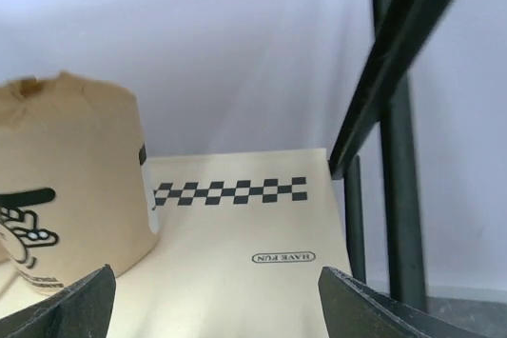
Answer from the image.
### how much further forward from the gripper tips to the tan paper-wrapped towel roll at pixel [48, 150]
Around 6.7 centimetres

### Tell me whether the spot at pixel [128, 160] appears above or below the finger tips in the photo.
Above

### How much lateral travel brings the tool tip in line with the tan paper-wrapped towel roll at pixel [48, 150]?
8.3 centimetres to the left

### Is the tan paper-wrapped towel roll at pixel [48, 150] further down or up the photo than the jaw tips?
Up

